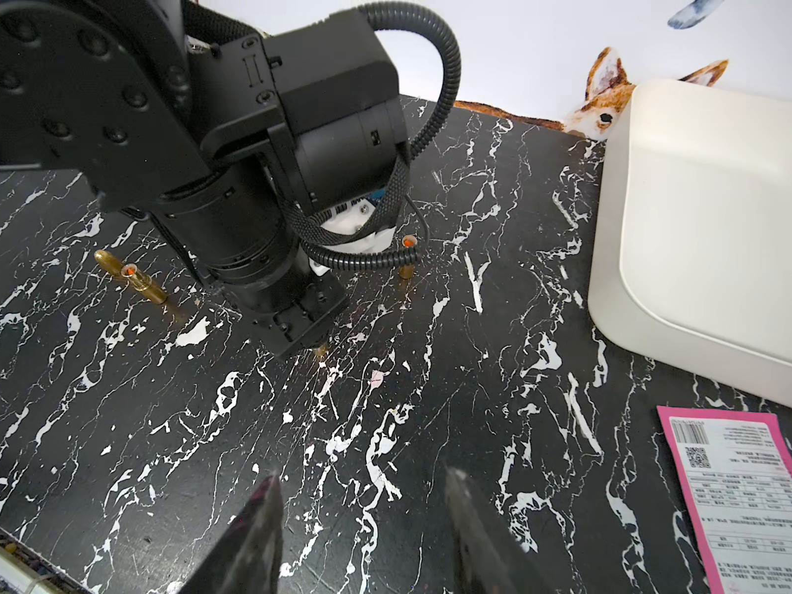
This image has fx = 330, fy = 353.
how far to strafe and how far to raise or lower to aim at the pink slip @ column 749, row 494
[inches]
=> Move the gripper 13.5in right and 7.6in down.
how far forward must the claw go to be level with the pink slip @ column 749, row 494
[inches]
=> 5.4in forward.
